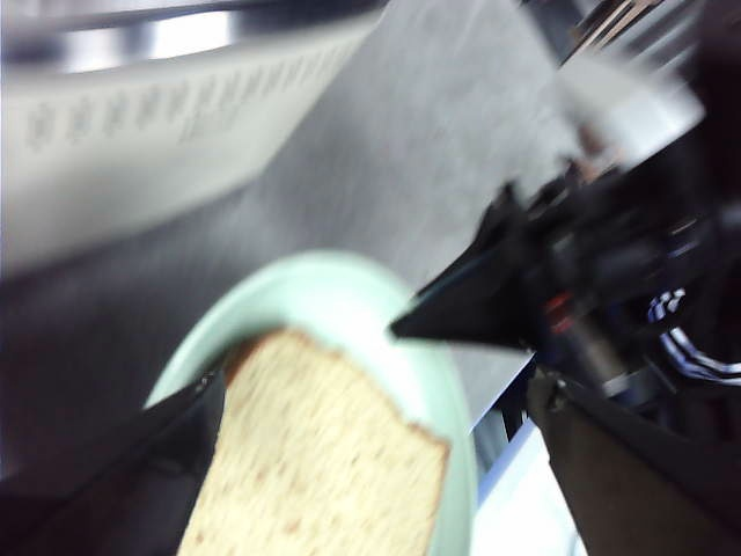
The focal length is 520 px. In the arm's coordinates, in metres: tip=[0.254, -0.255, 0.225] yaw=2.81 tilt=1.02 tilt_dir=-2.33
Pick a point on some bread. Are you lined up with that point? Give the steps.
Bread: at (314, 465)
Going straight down, the gripper lands at: (221, 463)
Offset right in the image ≈ 0.041 m
Offset up in the image ≈ 0.003 m
Image right, in the arm's axes = (cos(yaw), sin(yaw)) = (cos(2.81), sin(2.81)) = (-0.946, 0.326)
Image up, in the arm's axes = (-sin(yaw), cos(yaw)) = (-0.326, -0.946)
Move = offset right × image right + offset up × image up = 0.041 × (-0.946, 0.326) + 0.003 × (-0.326, -0.946) = (-0.040, 0.011) m
Goal = tip + move = (0.254, -0.255) + (-0.040, 0.011) = (0.214, -0.244) m
Length of the move = √((-0.040)² + 0.011²) = 0.041 m
Lined up (within 0.02 m)? 0.041 ≥ 0.02, so no
